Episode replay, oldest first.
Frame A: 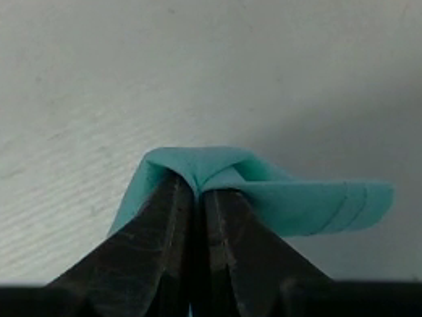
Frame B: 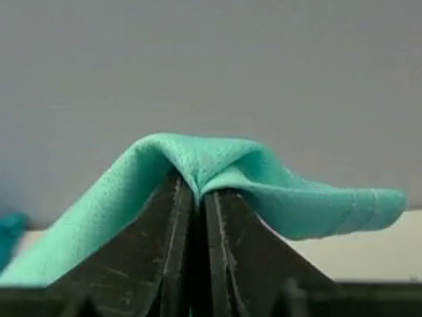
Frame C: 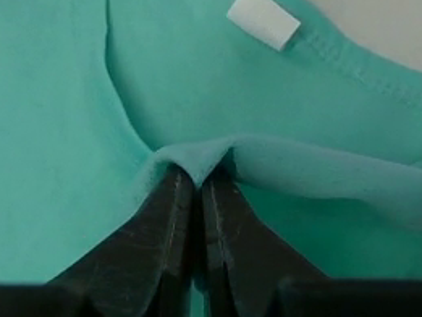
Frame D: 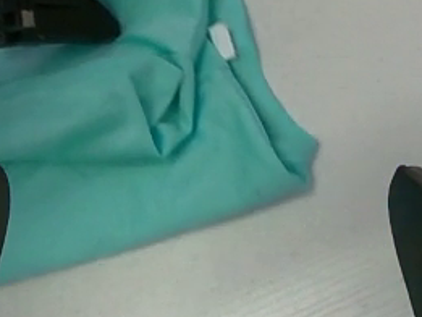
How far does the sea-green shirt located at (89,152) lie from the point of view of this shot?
approximately 40.3 centimetres
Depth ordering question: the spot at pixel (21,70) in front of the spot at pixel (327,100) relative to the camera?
no
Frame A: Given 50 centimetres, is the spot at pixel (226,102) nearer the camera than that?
yes
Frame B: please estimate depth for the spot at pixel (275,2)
approximately 67.3 centimetres
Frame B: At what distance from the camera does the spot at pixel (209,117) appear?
approximately 80.7 centimetres
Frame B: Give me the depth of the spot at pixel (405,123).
approximately 75.8 centimetres
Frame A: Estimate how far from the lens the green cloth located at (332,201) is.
approximately 16.7 centimetres
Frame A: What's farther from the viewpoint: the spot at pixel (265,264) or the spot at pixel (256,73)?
the spot at pixel (256,73)
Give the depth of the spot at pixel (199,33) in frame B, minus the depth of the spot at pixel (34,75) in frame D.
27.7 centimetres
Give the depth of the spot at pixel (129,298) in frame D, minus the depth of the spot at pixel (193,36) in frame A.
11.1 centimetres
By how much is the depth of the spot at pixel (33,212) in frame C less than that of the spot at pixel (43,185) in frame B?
72.3 centimetres
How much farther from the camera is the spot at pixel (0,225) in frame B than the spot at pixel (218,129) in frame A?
74.4 centimetres
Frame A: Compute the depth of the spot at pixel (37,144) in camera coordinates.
approximately 25.4 centimetres
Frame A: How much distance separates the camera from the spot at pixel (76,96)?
approximately 25.4 centimetres
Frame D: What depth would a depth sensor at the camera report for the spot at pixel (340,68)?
approximately 37.6 centimetres
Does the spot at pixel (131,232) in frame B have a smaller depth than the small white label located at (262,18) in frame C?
yes
